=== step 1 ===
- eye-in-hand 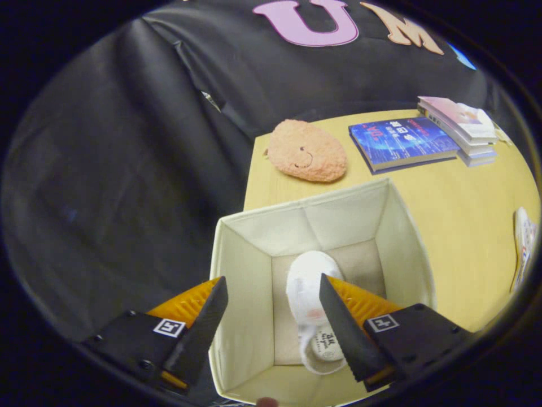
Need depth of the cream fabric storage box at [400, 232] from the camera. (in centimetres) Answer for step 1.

15.3 cm

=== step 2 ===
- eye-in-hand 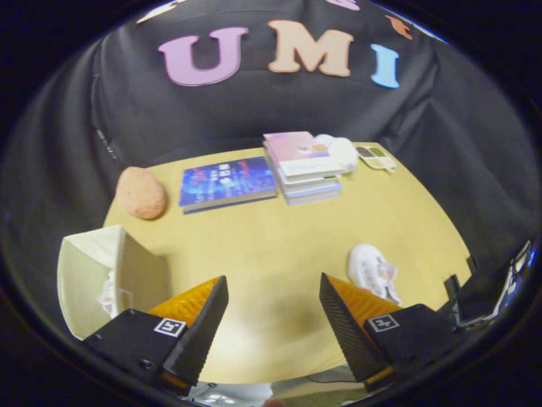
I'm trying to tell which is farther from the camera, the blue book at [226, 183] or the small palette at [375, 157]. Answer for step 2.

The small palette

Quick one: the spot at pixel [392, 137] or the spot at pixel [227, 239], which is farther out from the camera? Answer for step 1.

The spot at pixel [392, 137]

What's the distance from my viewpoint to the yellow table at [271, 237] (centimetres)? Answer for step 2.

42.8 cm

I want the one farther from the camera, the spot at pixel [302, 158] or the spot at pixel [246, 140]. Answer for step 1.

The spot at pixel [246, 140]

